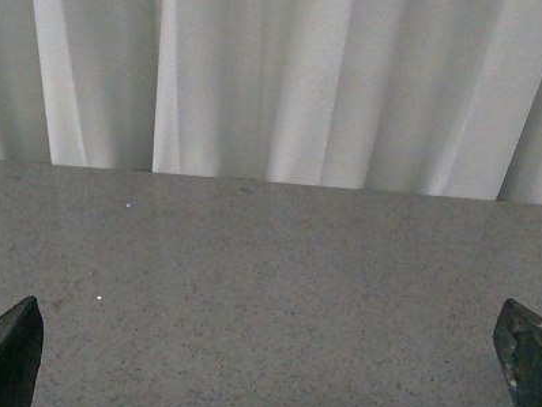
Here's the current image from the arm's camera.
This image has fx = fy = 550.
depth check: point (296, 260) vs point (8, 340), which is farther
Point (296, 260)
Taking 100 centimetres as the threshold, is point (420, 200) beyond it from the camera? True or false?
False
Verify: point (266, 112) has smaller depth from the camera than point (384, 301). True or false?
False
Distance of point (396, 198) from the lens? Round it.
69 centimetres
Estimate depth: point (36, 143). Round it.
70 centimetres
